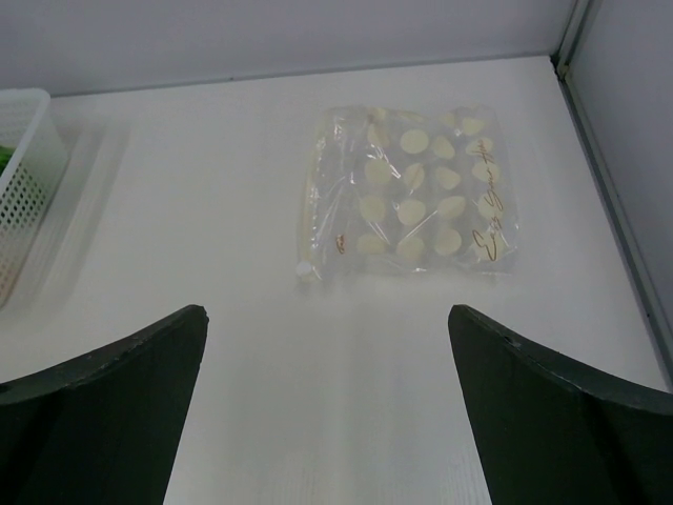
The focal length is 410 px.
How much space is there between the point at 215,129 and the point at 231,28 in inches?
6.51

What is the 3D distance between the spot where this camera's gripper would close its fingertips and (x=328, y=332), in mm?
314

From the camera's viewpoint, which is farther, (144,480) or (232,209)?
(232,209)

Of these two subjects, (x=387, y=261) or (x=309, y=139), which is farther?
(x=309, y=139)

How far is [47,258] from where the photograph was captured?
562 millimetres

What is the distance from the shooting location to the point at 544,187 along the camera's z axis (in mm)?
521

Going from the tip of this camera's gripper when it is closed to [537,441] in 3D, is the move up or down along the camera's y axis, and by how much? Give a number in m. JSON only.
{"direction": "down", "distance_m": 0.018}

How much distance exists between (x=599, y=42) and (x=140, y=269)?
2.278ft

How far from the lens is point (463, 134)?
0.468 metres

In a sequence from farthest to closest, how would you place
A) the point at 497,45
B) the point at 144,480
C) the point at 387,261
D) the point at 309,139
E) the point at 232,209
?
the point at 497,45 > the point at 309,139 > the point at 232,209 > the point at 387,261 > the point at 144,480

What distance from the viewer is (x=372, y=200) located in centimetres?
44.0

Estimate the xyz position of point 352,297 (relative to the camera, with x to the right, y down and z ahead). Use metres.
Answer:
(0.019, 0.047, 0.476)

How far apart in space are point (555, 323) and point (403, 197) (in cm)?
20.9

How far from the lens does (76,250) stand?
563 mm

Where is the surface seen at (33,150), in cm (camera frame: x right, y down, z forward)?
(-41.7, -14.4, 55.9)

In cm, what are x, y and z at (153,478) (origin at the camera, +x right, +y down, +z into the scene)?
(-4.8, 5.8, 10.7)

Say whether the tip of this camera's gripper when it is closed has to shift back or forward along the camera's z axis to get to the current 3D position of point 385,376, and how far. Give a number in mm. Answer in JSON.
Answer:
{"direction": "forward", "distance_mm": 277}

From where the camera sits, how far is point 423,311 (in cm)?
45.6

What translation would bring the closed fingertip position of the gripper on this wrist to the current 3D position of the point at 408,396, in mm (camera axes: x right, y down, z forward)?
(76, 120, 263)

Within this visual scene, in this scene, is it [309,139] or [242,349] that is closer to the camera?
[242,349]

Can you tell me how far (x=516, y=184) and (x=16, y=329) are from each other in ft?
2.168

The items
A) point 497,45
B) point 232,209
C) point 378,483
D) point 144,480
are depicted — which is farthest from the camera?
point 497,45

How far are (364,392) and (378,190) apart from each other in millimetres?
211

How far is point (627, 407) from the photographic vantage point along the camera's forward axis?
62mm

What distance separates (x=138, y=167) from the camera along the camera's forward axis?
632mm

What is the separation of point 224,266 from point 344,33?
0.426 m

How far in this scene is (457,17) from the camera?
631 millimetres
